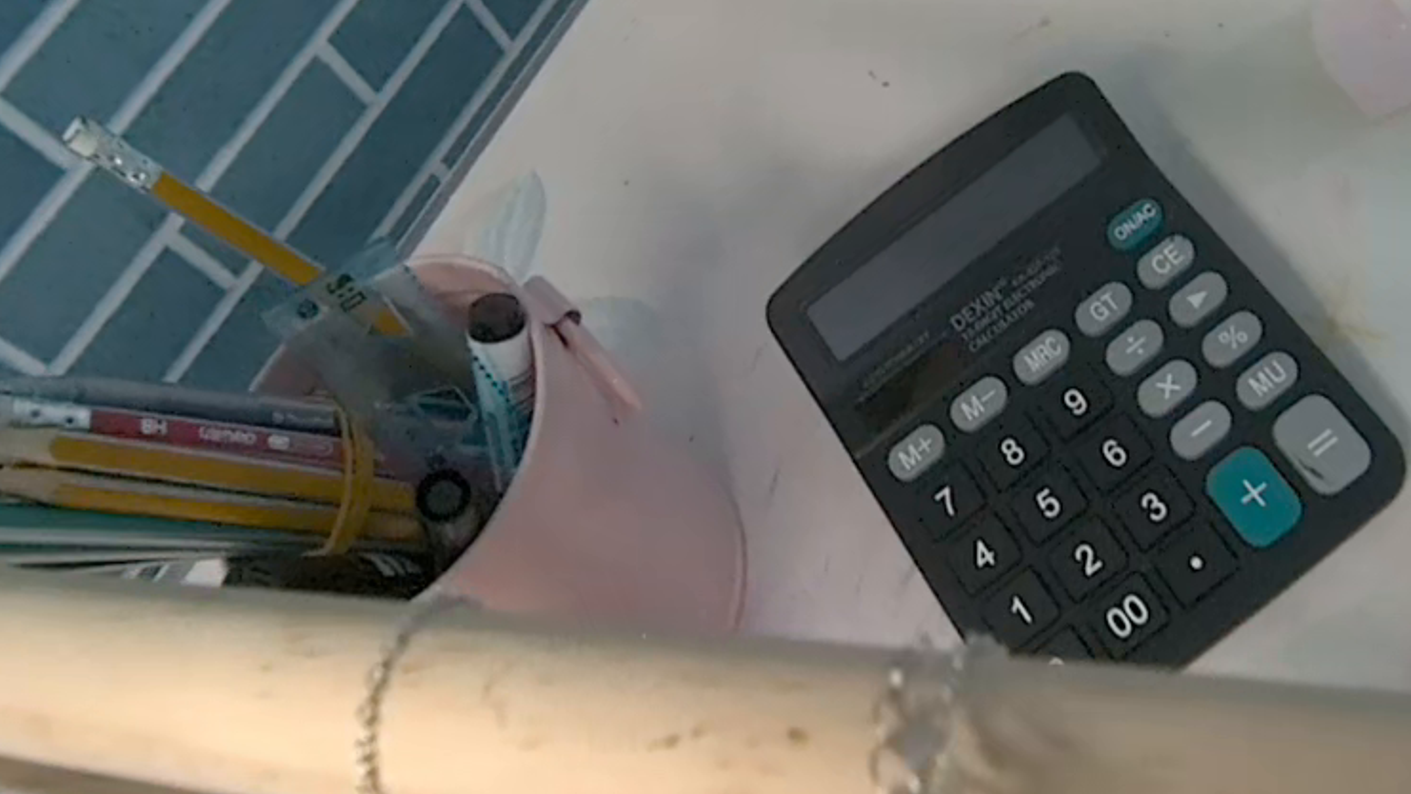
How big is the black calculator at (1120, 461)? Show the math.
Actual size ~ 14.5 cm
Endpoints: (903, 180), (1242, 618)
Size in pixels = sqrt((1242 - 903)**2 + (618 - 180)**2) = 554 px
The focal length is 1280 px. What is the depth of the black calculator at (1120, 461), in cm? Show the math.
Depth = focal length * actual size / size in pixels = 1280 * 14.5 / 554 = 33.5 cm
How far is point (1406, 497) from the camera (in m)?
0.333
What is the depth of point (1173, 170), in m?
0.404
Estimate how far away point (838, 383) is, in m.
0.373
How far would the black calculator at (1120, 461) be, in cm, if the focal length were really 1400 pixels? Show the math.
Depth = focal length * actual size / size in pixels = 1400 * 14.5 / 554 = 36.6 cm
